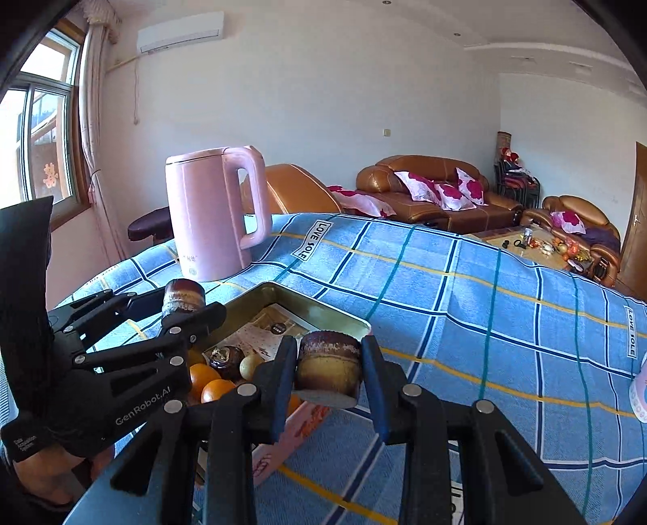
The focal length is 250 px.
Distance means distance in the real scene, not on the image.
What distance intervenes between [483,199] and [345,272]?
118.72 inches

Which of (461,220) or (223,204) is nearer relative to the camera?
(223,204)

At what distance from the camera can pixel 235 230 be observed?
38.5cm

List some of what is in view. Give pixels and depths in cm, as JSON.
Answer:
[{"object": "bench", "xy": [465, 307], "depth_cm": 28.7}]

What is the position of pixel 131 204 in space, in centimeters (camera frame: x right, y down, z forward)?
(-175.3, -66.3, 164.6)

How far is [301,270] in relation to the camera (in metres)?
0.40

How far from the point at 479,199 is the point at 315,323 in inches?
115.88

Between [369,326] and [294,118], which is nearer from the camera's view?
[369,326]

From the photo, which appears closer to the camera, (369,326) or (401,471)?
(401,471)

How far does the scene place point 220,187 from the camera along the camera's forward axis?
33.6 centimetres

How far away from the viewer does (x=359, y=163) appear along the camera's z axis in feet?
7.84

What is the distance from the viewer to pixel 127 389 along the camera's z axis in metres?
0.08

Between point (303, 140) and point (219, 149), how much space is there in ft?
6.83

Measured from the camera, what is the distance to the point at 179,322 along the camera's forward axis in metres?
0.13

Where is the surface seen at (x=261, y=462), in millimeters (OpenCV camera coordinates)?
(-42, 121, 126)

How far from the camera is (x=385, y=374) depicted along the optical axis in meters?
0.09

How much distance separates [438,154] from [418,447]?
3.41 meters

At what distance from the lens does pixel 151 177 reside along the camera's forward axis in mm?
1643
